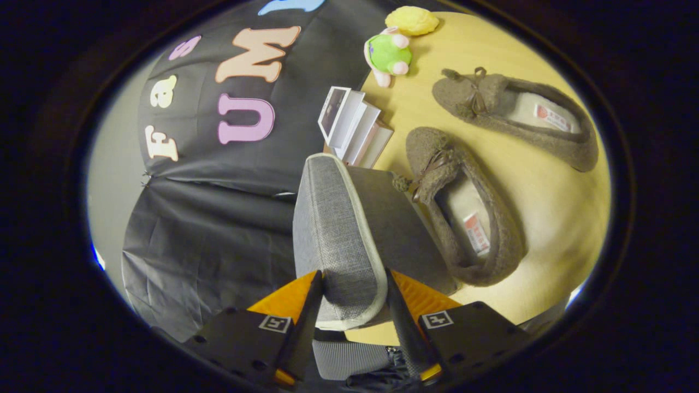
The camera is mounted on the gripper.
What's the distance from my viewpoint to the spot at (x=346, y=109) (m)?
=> 0.37 m.
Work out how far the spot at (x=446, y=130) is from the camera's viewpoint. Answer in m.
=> 0.24 m.
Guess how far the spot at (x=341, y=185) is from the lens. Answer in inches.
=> 7 in.
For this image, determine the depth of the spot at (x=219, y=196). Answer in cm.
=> 86 cm.
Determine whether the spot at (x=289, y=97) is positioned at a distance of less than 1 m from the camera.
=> Yes.
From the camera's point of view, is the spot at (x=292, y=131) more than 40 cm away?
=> Yes.
